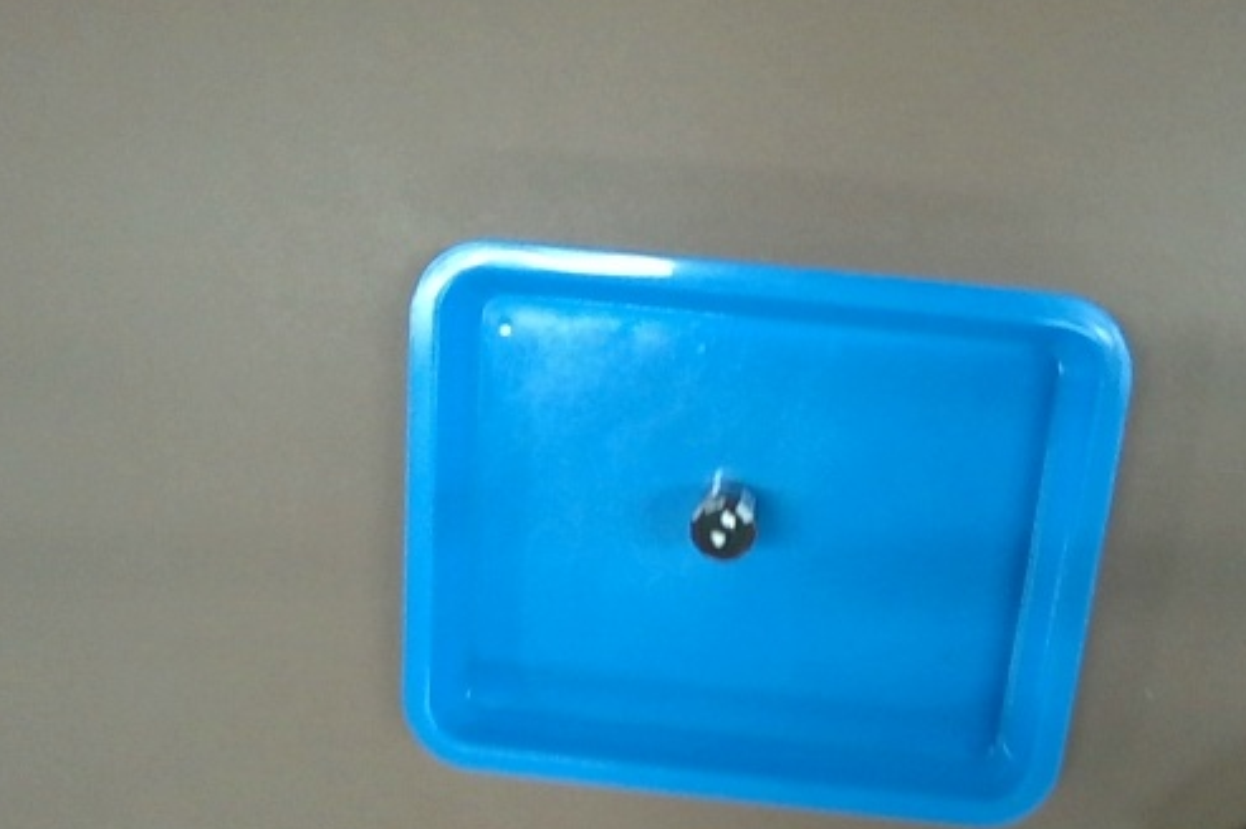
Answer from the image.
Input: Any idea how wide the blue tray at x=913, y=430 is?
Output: around 0.334 m
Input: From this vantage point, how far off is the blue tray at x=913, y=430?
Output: around 0.483 m
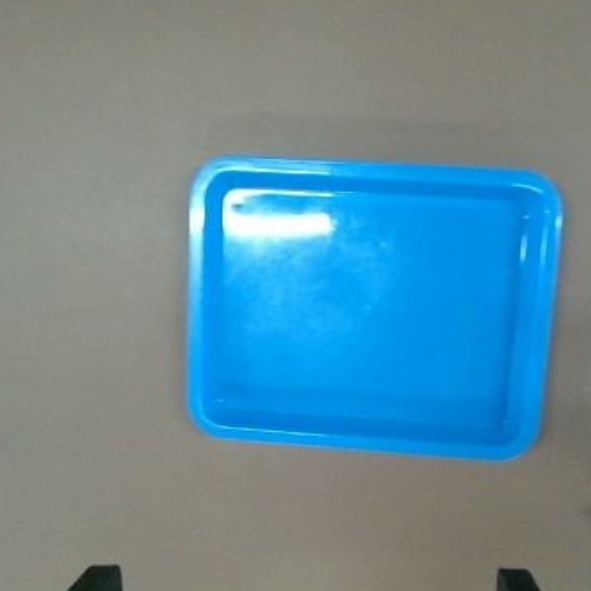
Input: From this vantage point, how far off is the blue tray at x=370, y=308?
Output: around 0.610 m
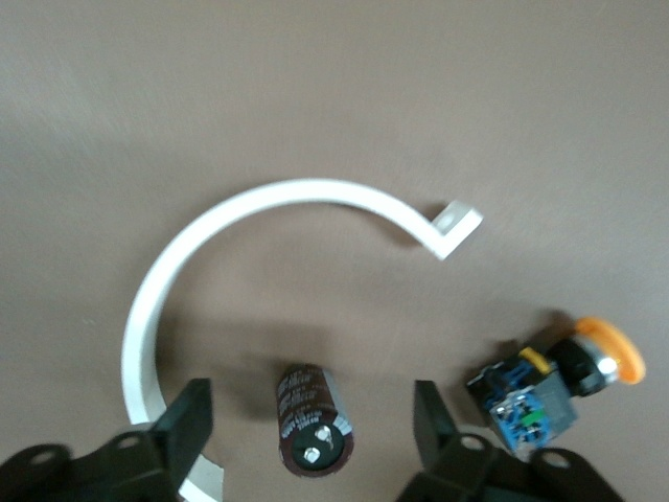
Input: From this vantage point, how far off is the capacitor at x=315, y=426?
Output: around 0.150 m
